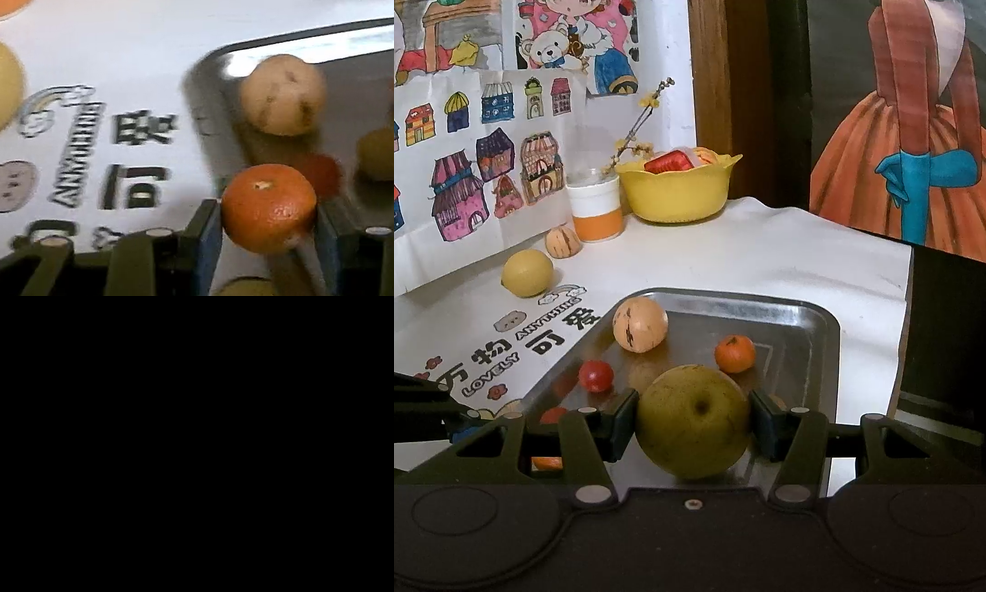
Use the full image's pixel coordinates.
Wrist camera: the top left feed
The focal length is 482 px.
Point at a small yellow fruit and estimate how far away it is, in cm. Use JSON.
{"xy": [383, 155], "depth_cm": 22.8}
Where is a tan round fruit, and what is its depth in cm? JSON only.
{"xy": [283, 96], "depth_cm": 24.7}
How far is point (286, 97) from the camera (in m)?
0.247
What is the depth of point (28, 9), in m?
0.391
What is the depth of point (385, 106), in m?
0.288
